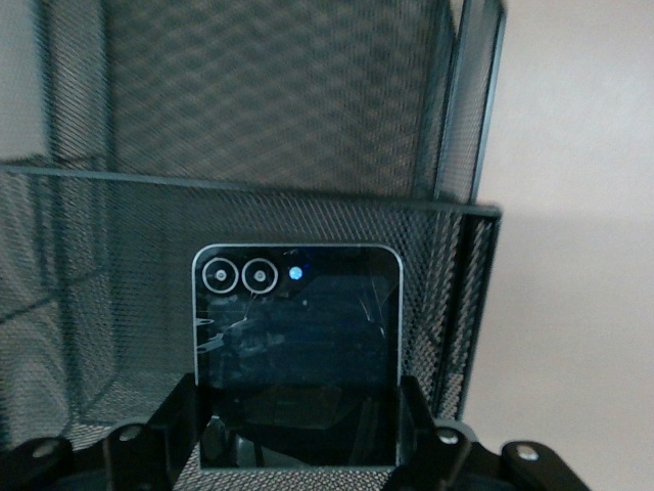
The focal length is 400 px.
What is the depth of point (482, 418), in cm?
37.4
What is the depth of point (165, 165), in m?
0.30
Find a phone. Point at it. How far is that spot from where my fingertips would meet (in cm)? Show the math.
Where the fingertips would meet: at (303, 391), depth ≈ 16.4 cm
Phone: at (298, 331), depth ≈ 14.3 cm
Forward = object depth - fingertip depth = 14.3 - 16.4 = -2.1 cm
Right of the fingertips ≈ 0.0 cm
Down from the fingertips ≈ -2.9 cm
Straight-line distance = √(forward² + right² + down²) = √((-2.1)² + 0.0² + (-2.9)²) = 3.6 cm
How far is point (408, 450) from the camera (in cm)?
13.1
